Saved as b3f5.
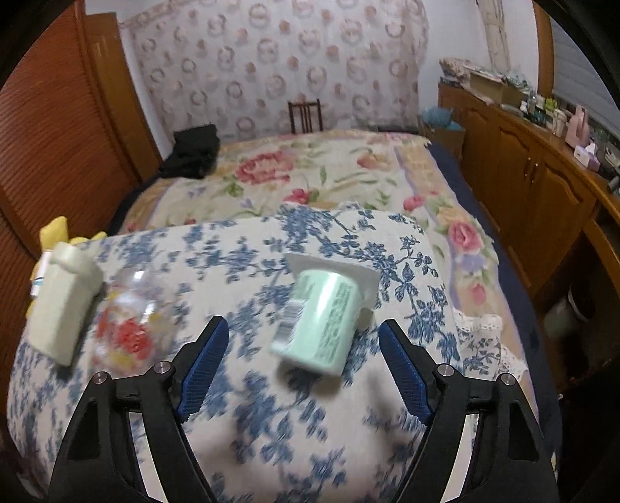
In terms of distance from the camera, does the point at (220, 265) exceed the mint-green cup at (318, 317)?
Yes

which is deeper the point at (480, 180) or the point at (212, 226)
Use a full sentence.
Between the point at (480, 180) and the point at (212, 226), the greater distance from the camera belongs to the point at (480, 180).

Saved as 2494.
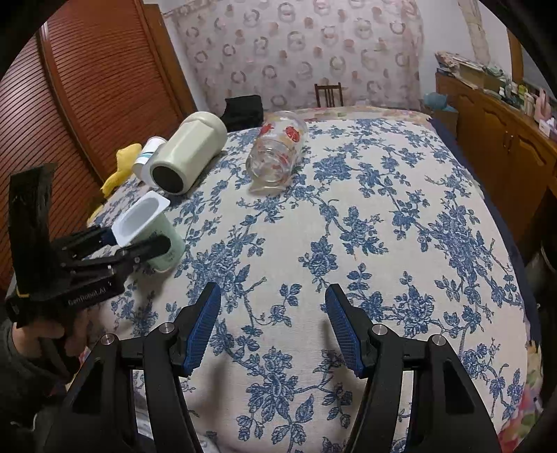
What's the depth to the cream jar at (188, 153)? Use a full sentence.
The cream jar at (188, 153) lies at roughly 268 mm from the camera.

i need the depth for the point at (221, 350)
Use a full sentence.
The point at (221, 350) is at a depth of 134 mm.

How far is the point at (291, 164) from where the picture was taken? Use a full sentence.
From the lens, the point at (291, 164) is about 235 mm away.

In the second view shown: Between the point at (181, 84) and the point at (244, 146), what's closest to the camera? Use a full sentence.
Of the point at (181, 84) and the point at (244, 146), the one in front from the camera's view is the point at (244, 146).

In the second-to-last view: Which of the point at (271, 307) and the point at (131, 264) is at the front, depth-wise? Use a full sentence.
Between the point at (271, 307) and the point at (131, 264), the one that comes first in depth is the point at (271, 307).

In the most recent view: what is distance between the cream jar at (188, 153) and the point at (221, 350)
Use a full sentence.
From the cream jar at (188, 153) to the point at (221, 350) it is 248 mm.

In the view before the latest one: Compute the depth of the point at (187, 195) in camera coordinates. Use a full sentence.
The estimated depth of the point at (187, 195) from the camera is 874 mm.

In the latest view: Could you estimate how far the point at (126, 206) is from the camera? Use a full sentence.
The estimated depth of the point at (126, 206) from the camera is 335 mm.

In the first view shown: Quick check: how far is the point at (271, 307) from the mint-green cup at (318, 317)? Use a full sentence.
The real-world distance between the point at (271, 307) and the mint-green cup at (318, 317) is approximately 72 mm.

